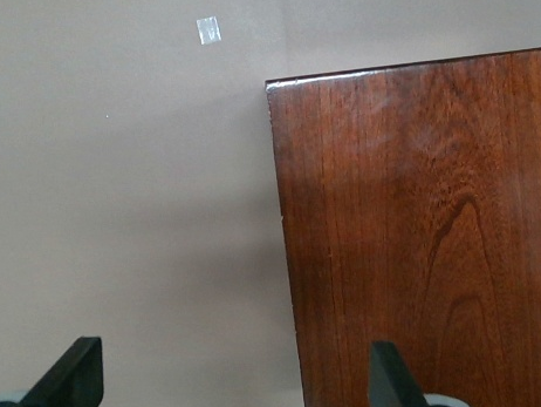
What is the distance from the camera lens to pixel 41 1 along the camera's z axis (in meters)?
0.530

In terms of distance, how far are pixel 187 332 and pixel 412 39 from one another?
484 mm

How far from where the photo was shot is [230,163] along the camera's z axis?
580mm

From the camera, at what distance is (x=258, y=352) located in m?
0.640

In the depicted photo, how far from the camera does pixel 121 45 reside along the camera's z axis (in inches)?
21.40

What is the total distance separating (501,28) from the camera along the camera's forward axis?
55.1 centimetres

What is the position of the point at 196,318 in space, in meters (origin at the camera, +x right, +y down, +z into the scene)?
(-0.102, 0.156, 0.627)

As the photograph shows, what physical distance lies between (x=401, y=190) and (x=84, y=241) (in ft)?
1.382

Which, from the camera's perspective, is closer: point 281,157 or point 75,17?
point 281,157

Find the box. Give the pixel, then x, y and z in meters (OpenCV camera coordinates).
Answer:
[437, 245], at (0.142, 0.035, 0.390)

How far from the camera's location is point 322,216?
0.381 meters

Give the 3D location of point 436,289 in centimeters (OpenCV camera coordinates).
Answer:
(14.4, 7.4, 39.9)

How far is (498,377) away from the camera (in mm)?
420

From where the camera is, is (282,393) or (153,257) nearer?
(153,257)

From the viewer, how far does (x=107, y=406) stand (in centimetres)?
65.4

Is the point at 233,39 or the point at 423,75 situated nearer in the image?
the point at 423,75

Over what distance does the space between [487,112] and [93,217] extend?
1.563 ft

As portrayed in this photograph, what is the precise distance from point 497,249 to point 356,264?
0.399 ft
